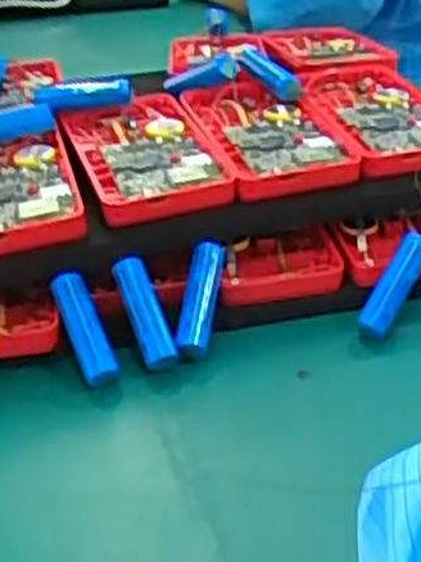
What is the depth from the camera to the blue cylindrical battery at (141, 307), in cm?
41.2
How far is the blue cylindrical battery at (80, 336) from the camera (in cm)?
40.6
